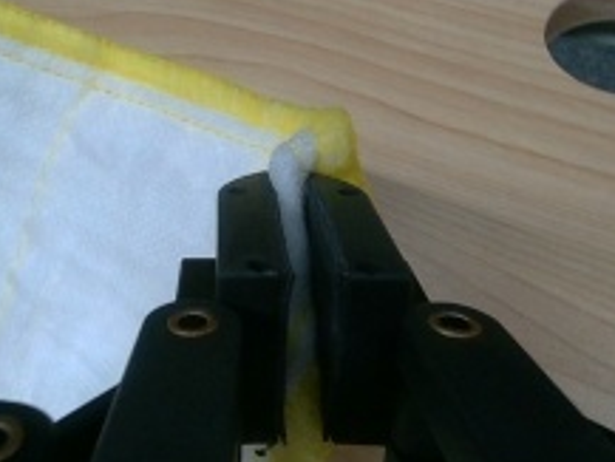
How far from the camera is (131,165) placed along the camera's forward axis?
11.0 cm

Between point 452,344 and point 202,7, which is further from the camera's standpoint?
point 202,7

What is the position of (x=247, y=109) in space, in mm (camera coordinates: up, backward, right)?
(22, -111, -11)

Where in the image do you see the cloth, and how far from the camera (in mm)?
(52, 188), 112 mm

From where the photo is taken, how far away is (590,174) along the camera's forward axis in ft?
0.599

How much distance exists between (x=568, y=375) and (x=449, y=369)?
4.08 inches

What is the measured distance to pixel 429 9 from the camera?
222 millimetres

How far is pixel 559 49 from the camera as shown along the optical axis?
215 mm

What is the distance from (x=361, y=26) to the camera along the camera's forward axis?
0.222m

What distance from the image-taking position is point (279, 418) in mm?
82

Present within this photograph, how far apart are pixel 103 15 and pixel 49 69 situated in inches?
5.60

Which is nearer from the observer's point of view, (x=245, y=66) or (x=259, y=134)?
(x=259, y=134)

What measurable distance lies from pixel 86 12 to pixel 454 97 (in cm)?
15.6

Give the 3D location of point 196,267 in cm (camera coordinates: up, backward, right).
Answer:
(-0.5, -8.7, -1.6)

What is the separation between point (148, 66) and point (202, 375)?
0.079 m

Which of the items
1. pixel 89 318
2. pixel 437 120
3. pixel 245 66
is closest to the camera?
pixel 89 318

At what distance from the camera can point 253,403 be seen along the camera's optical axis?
7.9cm

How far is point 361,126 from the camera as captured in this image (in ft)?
0.659
